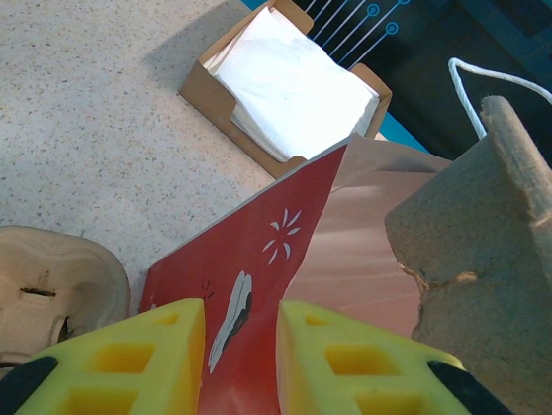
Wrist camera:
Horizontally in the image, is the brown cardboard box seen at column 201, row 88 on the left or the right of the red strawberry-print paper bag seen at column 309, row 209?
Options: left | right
left
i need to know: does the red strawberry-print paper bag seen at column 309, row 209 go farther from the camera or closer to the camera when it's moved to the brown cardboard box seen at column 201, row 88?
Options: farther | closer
farther
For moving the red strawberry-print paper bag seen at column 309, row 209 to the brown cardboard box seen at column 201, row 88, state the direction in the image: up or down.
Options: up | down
up
